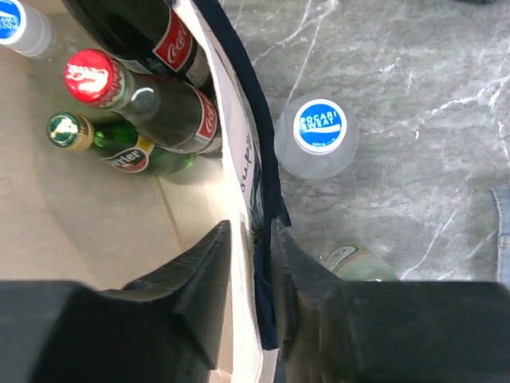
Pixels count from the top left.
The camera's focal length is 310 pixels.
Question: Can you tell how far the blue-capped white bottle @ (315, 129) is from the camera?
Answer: 17.6 centimetres

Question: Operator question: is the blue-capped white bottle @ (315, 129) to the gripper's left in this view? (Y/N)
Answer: N

